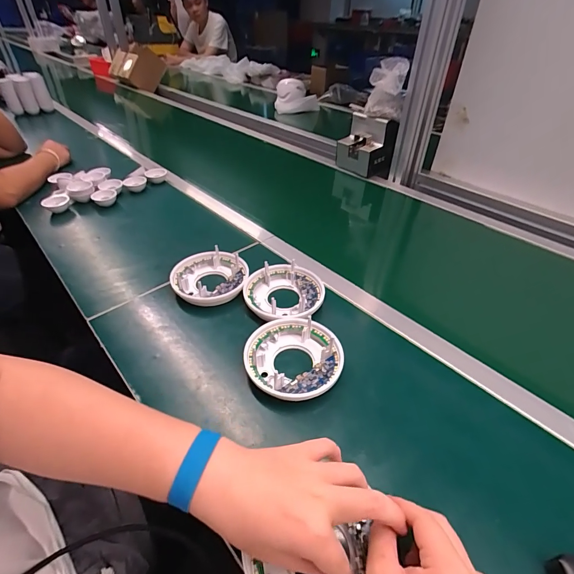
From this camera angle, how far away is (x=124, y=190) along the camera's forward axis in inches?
33.60

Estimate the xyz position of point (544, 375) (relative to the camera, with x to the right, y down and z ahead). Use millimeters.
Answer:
(716, 247, 962)

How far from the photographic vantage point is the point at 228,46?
1.925m

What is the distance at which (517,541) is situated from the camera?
1.083 ft

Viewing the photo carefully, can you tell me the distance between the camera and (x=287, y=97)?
1.331m

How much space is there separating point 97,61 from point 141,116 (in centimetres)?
40.6

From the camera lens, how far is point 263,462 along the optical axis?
0.976ft

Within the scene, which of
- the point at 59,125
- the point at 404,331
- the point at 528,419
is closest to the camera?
the point at 528,419

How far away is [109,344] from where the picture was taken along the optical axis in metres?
0.497

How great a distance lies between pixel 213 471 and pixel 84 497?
0.301 meters

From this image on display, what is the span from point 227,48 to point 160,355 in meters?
2.040

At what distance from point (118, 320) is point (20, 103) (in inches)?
52.46

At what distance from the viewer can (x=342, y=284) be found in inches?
24.07

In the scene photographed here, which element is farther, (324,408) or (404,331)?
(404,331)

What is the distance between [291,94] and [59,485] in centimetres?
136.0

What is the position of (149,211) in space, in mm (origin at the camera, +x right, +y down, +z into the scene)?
(-325, -177, 808)

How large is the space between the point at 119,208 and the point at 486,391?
2.684 ft

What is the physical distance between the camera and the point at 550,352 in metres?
0.953

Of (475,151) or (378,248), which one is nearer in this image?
(475,151)

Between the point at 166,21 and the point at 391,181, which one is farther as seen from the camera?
the point at 166,21

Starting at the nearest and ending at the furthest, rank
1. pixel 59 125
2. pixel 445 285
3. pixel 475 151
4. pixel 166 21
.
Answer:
pixel 475 151
pixel 445 285
pixel 59 125
pixel 166 21

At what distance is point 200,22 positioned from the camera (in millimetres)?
1850

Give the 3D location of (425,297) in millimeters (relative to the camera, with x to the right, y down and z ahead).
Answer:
(456, 35, 1137)
